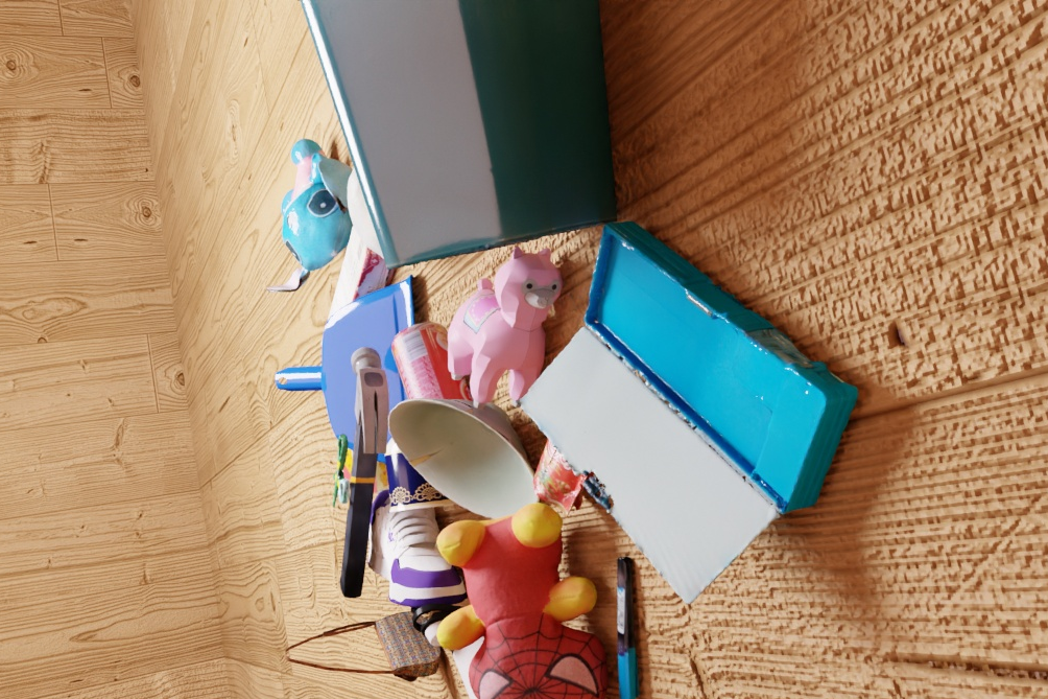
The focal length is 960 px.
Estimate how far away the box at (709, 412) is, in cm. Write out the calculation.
Opposite edges: (583, 318), (817, 499)
Real span across the view ≈ 20.7 cm
Span in the image = √((817 − 583)² + (499 − 318)²) = 296 px
Distance = focal length × real span / span in the image = 960 × 20.7 / 296 = 67.1 cm
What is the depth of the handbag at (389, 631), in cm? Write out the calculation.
Opposite edges: (287, 647), (440, 666)
Real span across the view ≈ 19.1 cm
Span in the image = √((440 − 287)² + (666 − 647)²) = 154 px
Distance = focal length × real span / span in the image = 960 × 19.1 / 154 = 119.1 cm
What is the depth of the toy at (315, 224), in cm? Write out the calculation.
Opposite edges: (311, 139), (290, 291)
Real span across the view ≈ 21.7 cm
Span in the image = √((311 − 290)² + (291 − 139)²) = 153 px
Distance = focal length × real span / span in the image = 960 × 21.7 / 153 = 136.2 cm
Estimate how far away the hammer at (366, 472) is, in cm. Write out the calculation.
Opposite edges: (372, 348), (360, 595)
Real span across the view ≈ 29.8 cm
Span in the image = √((372 − 360)² + (595 − 348)²) = 247 px
Distance = focal length × real span / span in the image = 960 × 29.8 / 247 = 115.8 cm
